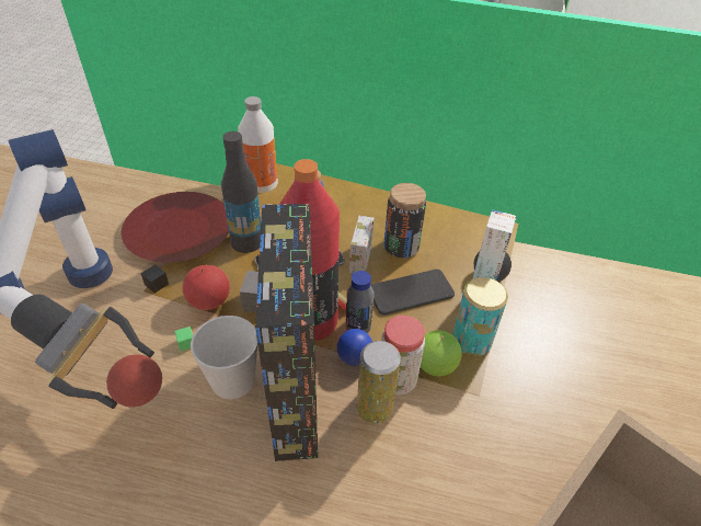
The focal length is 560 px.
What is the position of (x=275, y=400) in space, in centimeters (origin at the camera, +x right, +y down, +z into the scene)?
(-8.7, 16.0, 66.0)

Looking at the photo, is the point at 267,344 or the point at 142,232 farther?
the point at 142,232

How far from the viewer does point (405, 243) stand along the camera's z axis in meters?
1.018

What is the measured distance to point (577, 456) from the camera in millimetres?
783

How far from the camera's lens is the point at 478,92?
49.60 inches

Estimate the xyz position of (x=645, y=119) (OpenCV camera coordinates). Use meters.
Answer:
(0.644, -0.311, 1.204)

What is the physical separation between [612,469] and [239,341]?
552 mm

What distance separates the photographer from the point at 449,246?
3.539 ft

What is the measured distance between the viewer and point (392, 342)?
76.3 centimetres

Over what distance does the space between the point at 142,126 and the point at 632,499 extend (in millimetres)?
1444

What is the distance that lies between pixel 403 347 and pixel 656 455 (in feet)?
1.105

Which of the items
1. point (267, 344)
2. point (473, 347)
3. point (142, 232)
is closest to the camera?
point (267, 344)

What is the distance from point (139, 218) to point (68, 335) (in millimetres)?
380

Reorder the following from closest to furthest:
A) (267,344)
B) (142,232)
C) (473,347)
(267,344) → (473,347) → (142,232)

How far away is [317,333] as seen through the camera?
35.44 inches

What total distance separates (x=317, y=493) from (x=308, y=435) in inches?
3.24

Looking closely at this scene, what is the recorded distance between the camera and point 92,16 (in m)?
1.381

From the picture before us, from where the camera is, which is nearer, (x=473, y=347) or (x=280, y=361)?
(x=280, y=361)

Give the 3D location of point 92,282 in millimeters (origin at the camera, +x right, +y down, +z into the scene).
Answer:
(-435, 33, 970)

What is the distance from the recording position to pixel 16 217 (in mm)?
820

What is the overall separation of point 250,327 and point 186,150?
94.1cm

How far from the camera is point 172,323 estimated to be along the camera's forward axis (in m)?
0.931

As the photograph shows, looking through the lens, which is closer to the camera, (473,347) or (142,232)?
(473,347)
